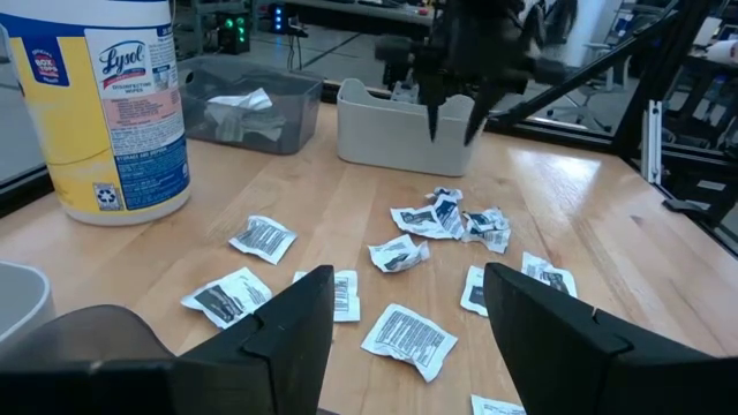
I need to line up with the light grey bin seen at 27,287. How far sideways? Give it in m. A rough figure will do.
That's 0.17 m left.

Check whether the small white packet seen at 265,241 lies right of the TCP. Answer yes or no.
no

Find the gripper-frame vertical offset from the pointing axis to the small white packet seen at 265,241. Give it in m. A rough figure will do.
The gripper should go 0.08 m down.

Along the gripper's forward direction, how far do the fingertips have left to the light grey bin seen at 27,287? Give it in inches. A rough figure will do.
Around 2 in forward.

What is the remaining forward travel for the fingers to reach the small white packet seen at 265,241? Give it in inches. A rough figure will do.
Roughly 8 in.

